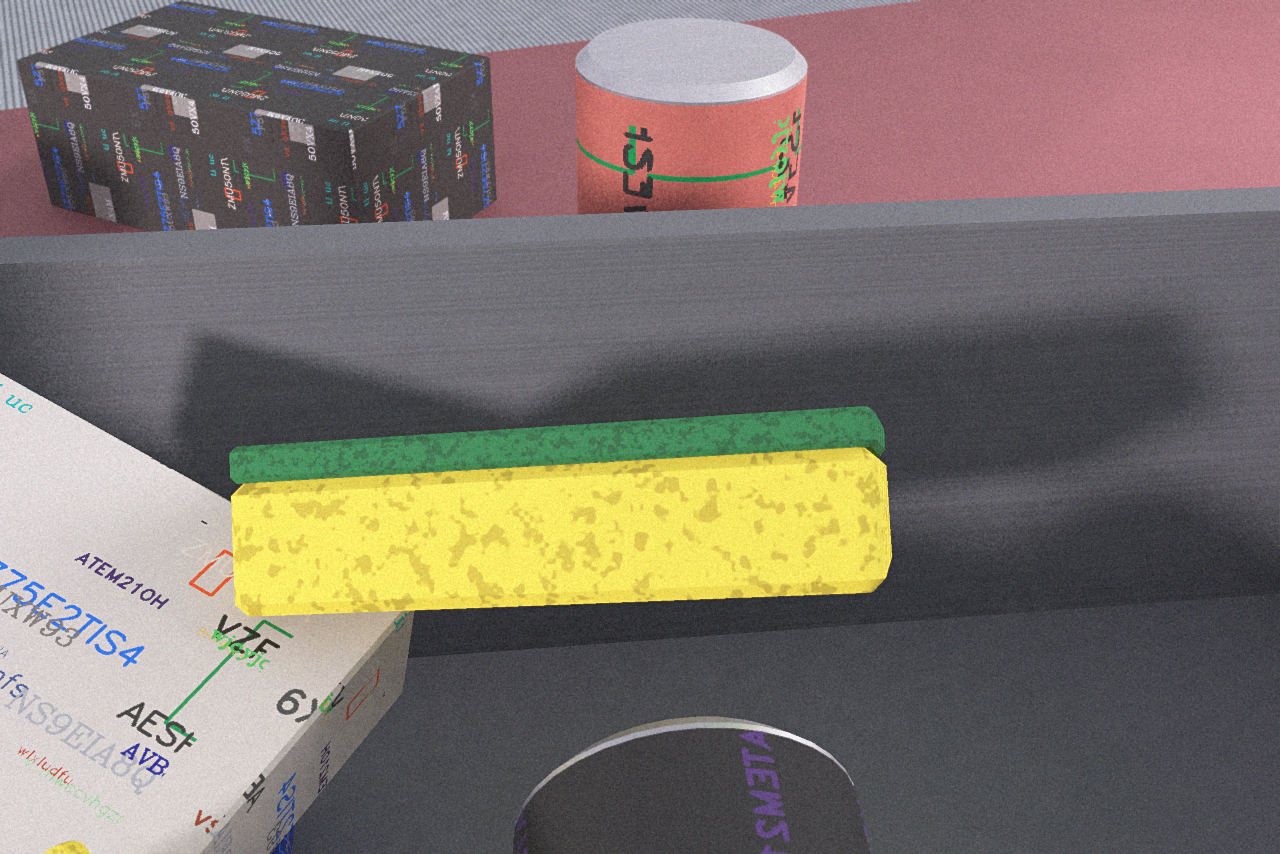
In terms of distance to the camera, between the box at (258, 124) and the sponge at (564, 515) the larger belongs to the box.
The depth of the surface at (440, 101) is fifty-four centimetres.
The surface at (490, 49) appears at a camera distance of three hundred fifty-seven centimetres.
